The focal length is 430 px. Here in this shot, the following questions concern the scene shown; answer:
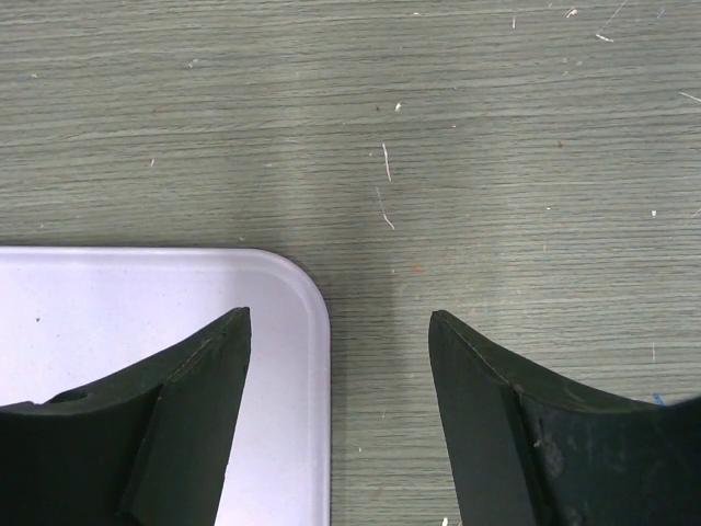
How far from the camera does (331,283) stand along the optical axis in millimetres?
195

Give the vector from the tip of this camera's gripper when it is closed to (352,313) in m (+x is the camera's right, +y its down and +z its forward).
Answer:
(0.006, 0.003, 0.046)

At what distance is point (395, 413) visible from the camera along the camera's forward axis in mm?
197

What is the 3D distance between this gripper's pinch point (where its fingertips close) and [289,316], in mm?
50

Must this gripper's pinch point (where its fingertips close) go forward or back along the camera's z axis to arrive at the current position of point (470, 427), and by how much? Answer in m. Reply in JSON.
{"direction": "back", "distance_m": 0.047}

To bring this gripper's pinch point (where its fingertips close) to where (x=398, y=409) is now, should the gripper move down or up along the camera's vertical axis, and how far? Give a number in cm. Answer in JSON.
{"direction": "down", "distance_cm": 4.7}

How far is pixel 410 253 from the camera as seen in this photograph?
194mm

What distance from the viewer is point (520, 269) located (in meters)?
0.19

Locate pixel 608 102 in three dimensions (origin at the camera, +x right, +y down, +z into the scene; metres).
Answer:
(0.117, -0.073, 0.189)

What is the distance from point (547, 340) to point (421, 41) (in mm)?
145

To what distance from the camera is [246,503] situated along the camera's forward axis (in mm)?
198

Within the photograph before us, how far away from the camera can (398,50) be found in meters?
0.19

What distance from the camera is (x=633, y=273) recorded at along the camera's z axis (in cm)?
19.2

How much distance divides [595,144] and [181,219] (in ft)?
0.62

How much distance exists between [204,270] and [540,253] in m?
0.15

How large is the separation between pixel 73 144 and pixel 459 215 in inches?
6.99

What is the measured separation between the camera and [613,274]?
0.19 metres

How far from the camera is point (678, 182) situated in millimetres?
190

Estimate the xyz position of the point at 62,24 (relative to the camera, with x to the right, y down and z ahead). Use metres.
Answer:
(-0.126, -0.109, 0.191)

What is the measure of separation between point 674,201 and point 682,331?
0.194 feet

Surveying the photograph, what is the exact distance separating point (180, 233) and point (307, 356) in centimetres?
8.0

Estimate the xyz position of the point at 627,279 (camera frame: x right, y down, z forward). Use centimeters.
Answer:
(12.8, 0.5, 19.3)
